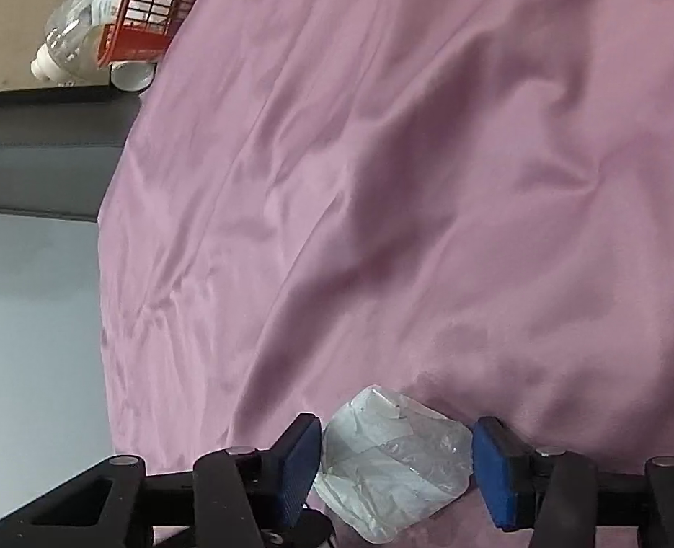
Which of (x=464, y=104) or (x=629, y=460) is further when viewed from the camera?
(x=464, y=104)

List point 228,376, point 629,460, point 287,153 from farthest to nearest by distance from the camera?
point 228,376 > point 287,153 > point 629,460

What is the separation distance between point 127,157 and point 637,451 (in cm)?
50.4

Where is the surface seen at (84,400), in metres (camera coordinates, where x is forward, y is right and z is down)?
(1.329, -0.696, 0.333)

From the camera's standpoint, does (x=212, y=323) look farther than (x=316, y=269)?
Yes

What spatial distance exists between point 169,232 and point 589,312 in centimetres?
32.7

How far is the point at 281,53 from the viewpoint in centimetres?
25.6

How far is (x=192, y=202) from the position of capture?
348 mm

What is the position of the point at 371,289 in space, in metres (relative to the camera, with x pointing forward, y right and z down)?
(0.181, 0.012, 0.005)

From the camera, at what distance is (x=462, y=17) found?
143 mm

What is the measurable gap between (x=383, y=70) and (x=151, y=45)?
1.266ft

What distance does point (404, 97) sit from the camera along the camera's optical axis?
0.484 ft

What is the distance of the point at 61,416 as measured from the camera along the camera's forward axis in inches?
50.12

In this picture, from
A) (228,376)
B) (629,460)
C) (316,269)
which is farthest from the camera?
(228,376)

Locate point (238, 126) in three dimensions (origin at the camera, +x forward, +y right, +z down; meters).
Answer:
(0.295, -0.057, -0.083)

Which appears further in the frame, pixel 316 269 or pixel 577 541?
pixel 316 269

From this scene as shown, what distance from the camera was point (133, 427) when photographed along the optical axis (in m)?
0.47

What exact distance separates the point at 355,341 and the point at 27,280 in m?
1.46

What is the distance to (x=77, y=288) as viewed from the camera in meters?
1.43

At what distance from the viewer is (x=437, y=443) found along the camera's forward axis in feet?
0.43

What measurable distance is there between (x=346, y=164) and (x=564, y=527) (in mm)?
125

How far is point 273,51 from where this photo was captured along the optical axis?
264 millimetres

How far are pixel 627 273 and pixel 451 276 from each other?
0.06 meters
